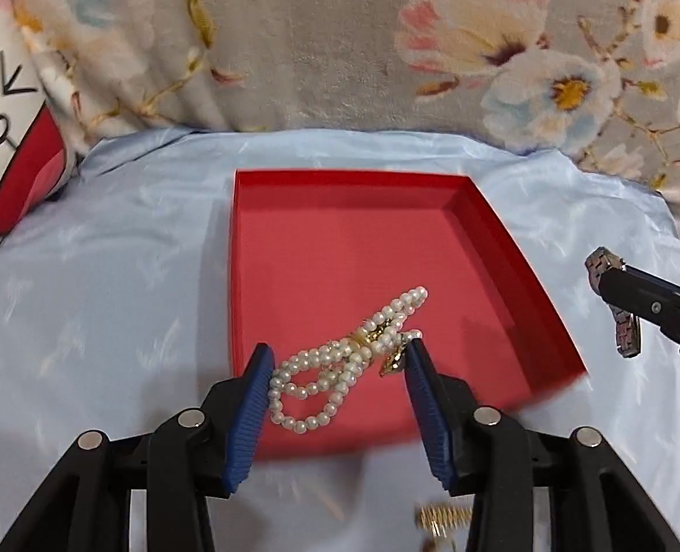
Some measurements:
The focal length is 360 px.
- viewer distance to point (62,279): 9.9 in
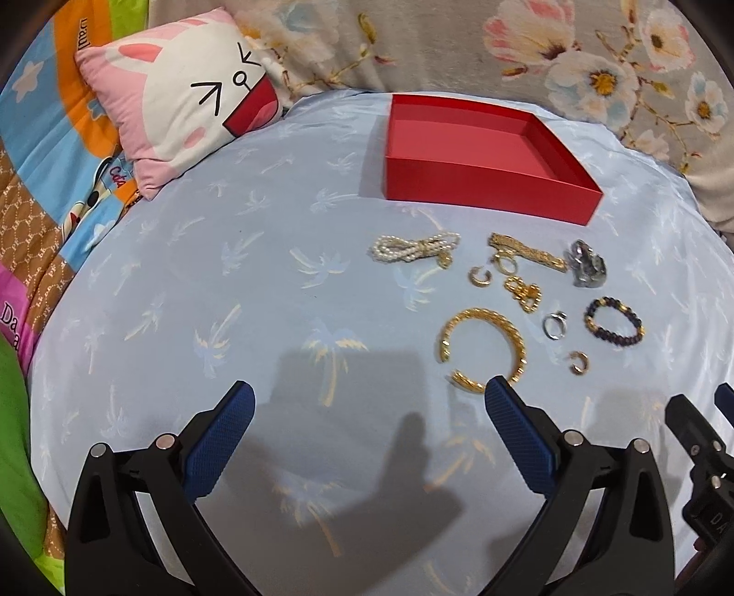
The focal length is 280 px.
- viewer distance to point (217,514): 4.4 in
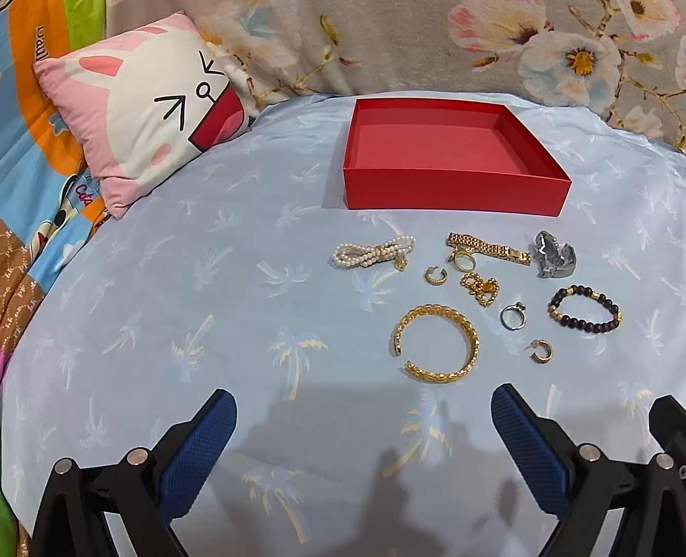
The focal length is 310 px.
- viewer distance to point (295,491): 5.8 in
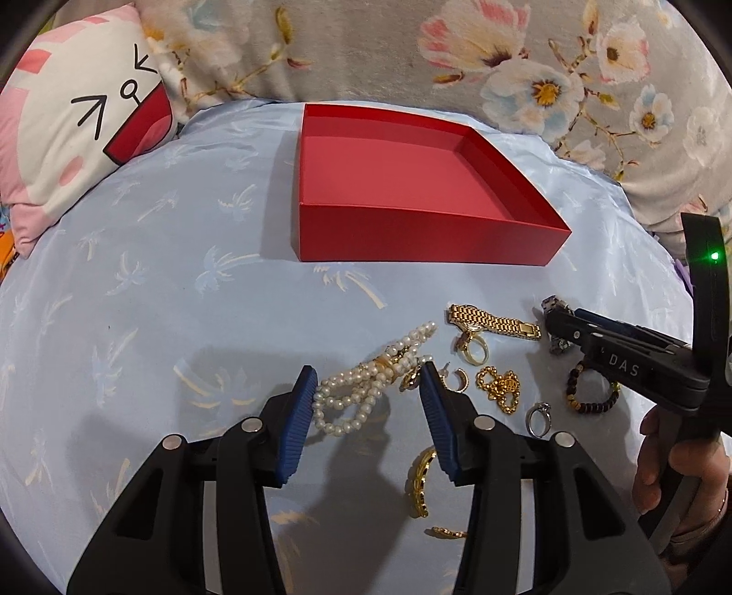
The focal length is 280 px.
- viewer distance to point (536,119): 16.0 in
